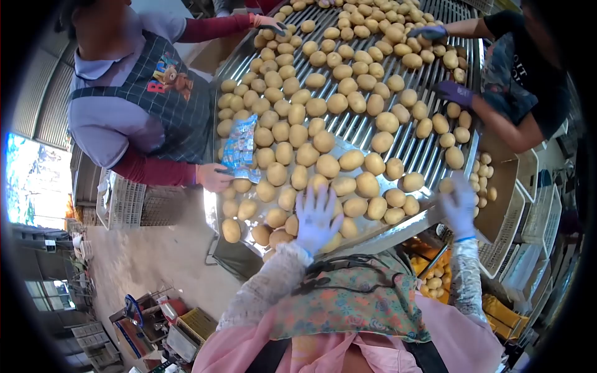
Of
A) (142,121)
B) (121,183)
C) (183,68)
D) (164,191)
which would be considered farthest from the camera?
(164,191)

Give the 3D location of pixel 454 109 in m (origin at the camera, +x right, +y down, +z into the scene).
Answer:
(0.516, -0.237, 0.444)

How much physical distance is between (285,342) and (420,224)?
0.443 meters

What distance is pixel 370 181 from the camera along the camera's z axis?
0.486m

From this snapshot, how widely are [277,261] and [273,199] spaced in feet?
0.745

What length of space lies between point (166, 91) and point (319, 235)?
55.2cm

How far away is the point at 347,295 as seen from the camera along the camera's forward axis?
25.2 centimetres

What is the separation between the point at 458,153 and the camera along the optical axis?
0.426 meters

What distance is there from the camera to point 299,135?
1.815 feet

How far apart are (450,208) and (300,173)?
422 mm

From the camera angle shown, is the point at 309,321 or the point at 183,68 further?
the point at 183,68

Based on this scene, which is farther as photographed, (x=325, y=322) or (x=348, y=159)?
(x=348, y=159)

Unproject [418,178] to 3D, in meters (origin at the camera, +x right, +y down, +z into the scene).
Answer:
(0.341, -0.007, 0.470)

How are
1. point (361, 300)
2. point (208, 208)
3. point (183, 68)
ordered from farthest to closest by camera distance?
point (208, 208), point (183, 68), point (361, 300)

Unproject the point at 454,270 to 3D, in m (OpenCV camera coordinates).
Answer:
(0.378, 0.215, 0.311)

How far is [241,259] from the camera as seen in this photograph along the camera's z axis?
3.411ft

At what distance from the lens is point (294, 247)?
1.426 feet

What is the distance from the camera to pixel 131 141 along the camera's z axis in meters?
0.370

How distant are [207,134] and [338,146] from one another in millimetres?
445

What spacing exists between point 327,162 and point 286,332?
426 mm

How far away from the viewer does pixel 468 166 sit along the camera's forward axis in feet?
1.351

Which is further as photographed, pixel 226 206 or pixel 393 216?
pixel 226 206

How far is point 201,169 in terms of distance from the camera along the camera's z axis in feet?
1.804
